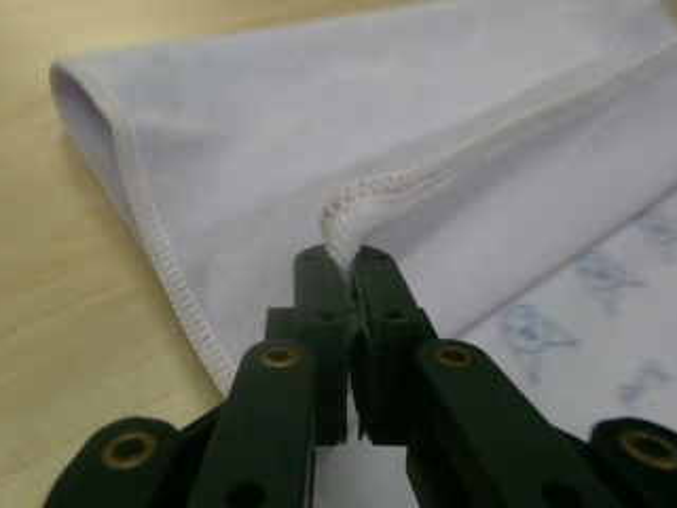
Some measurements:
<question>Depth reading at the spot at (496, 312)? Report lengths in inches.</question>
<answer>7.0 inches</answer>
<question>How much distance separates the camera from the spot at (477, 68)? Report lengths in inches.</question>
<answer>9.5 inches</answer>
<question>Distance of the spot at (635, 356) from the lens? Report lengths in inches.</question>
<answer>7.3 inches</answer>
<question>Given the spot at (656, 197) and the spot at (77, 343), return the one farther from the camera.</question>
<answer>the spot at (656, 197)</answer>
